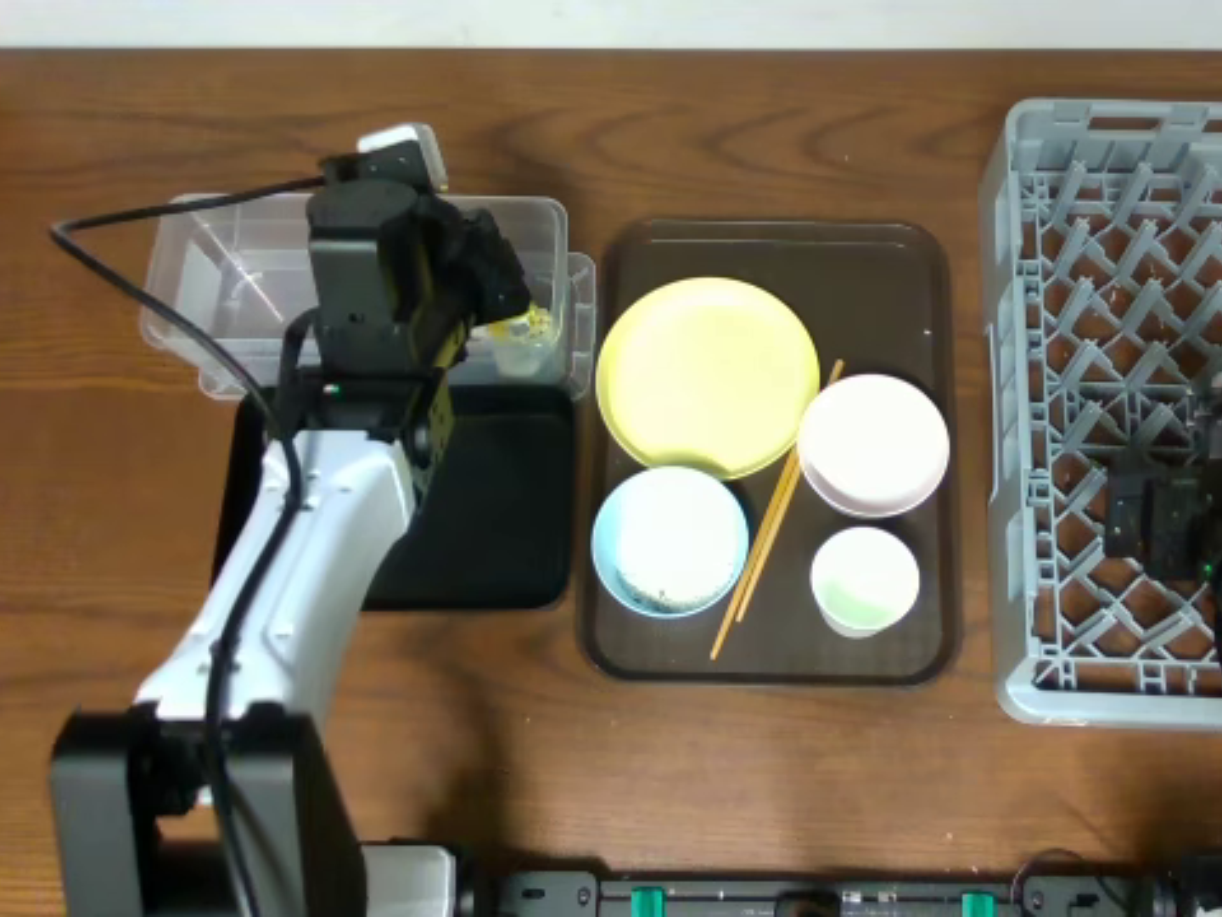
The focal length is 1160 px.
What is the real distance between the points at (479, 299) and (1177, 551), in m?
0.458
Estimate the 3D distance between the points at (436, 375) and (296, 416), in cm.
7.9
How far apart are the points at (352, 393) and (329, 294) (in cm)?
5.3
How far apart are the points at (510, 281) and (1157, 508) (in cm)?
41.9
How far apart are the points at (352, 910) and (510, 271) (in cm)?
39.1
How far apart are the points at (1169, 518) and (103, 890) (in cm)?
57.6
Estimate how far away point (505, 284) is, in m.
0.733
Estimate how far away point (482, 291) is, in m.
0.734
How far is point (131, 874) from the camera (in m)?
0.429
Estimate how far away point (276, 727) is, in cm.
43.0
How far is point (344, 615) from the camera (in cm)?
52.9
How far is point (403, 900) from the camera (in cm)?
62.2
